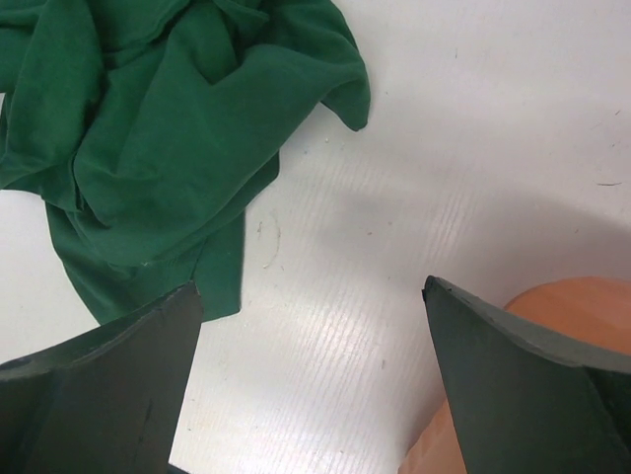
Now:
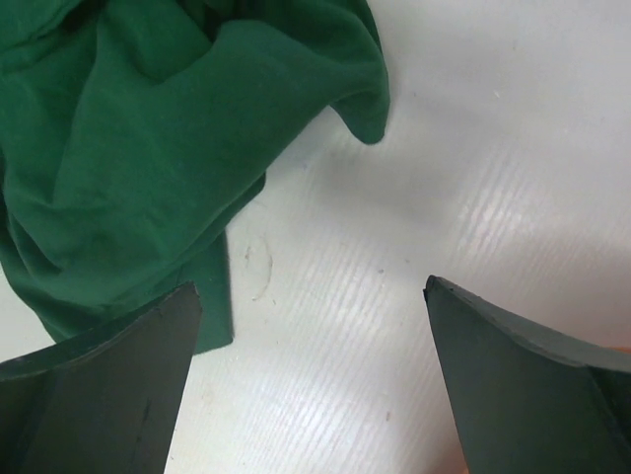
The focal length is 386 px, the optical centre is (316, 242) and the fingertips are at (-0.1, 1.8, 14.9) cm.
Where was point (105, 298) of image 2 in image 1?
[145, 256]
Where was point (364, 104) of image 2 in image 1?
[352, 92]
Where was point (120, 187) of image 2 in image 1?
[171, 160]
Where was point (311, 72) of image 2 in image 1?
[312, 69]
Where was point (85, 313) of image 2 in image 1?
[112, 279]
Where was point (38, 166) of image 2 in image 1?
[107, 142]
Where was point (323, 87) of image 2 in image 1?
[321, 79]
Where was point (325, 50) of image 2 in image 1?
[321, 57]
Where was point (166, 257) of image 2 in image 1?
[201, 218]
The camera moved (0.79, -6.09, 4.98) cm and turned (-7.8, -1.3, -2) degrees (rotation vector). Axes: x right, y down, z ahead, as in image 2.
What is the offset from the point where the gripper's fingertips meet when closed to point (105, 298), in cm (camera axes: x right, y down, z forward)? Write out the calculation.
Match in image 1: (145, 256)
Lens distortion: small
Without the rotation = (145, 256) rotated by (7.8, 1.3, 2) degrees = (155, 198)
Shift in y = 198 - 298 = -100 px
Pixels from centre = 198 - 242 = -44 px
Depth = (focal length * move down - pixels from centre * move ahead) / shift = (386 * (-6.09) - (-44) * 4.98) / (-100) = (-2350.74 - (-219.12)) / (-100) = -2131.62 / (-100) = 21.3 cm
Right of the camera = (x - centre x) * depth / focal length = (105 - 316) * 21.3 / 386 = -11.6 cm
Down from the camera = (y - centre y) * depth / focal length = (298 - 242) * 21.3 / 386 = 3.1 cm
Offset = (right, down, depth) - fingertips = (-11.6, 3.1, 21.3) - (-0.1, 1.8, 14.9) = (-11.5, 1.3, 6.4) cm
Between the fingers? no
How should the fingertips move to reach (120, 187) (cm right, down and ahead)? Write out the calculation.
Match in image 1: (171, 160)
Lens distortion: small
Without the rotation = (171, 160) rotated by (7.8, 1.3, 2) degrees = (179, 99)
Shift in y = 99 - 187 = -88 px
Pixels from centre = 99 - 242 = -143 px
Depth = (focal length * move down - pixels from centre * move ahead) / shift = (386 * (-6.09) - (-143) * 4.98) / (-88) = (-2350.74 - (-712.14)) / (-88) = -1638.6 / (-88) = 18.6 cm
Right of the camera = (x - centre x) * depth / focal length = (120 - 316) * 18.6 / 386 = -9.4 cm
Down from the camera = (y - centre y) * depth / focal length = (187 - 242) * 18.6 / 386 = -2.7 cm
Offset = (right, down, depth) - fingertips = (-9.4, -2.7, 18.6) - (-0.1, 1.8, 14.9) = (-9.3, -4.5, 3.7) cm
Between the fingers? no
